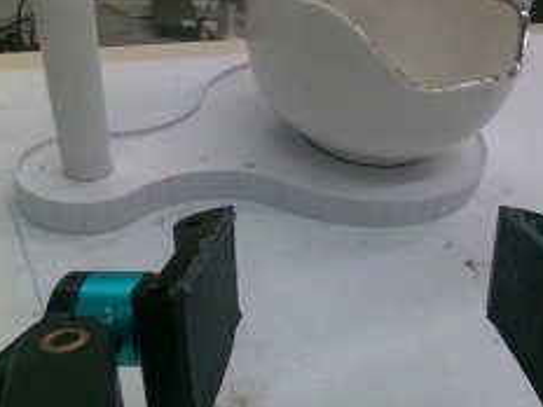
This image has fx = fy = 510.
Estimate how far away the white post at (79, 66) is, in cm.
18.2
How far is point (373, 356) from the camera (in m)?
0.186
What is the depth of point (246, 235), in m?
0.225
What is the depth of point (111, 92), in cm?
28.3
